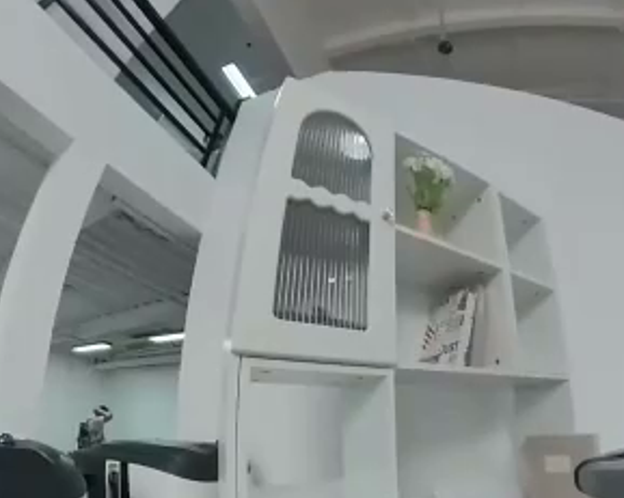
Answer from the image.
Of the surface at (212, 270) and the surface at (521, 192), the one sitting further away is the surface at (212, 270).
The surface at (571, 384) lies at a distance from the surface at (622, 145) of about 1.4 meters.
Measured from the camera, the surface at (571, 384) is 0.7 meters away.
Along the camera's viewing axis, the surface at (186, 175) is 2.2 meters out.
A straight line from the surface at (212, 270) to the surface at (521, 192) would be 1.7 meters long.
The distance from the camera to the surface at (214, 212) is 2.3 meters.
